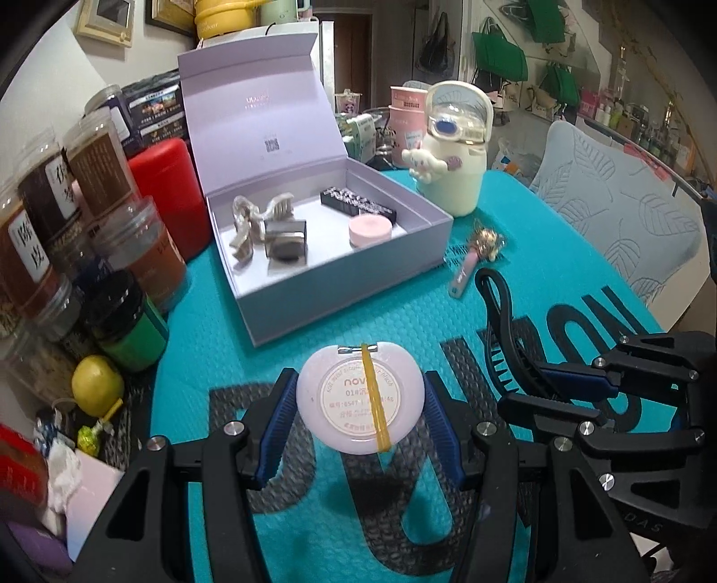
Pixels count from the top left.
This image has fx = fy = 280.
Measured from the camera, the closer of the pale pink heart-shaped compact at column 359, row 395 and the black glitter bar at column 359, row 204 is the pale pink heart-shaped compact.
Comparing the gold charm at column 475, row 256 with point column 555, row 346, the object at greater depth is the gold charm at column 475, row 256.
From where the picture was taken, the teal mat at column 403, row 314 is about twenty-five centimetres away.
From where the picture was taken, the pink round jar at column 370, row 229 is about thirty centimetres away.
From where the picture was taken, the red tin at column 166, row 189 is about twenty-three centimetres away.
The estimated depth of point column 307, row 101 from the camera is thirty-four centimetres.
The open lilac box at column 314, row 251 has a depth from the camera of thirty centimetres.
Looking through the camera, point column 189, row 285 is about twenty-seven centimetres away.
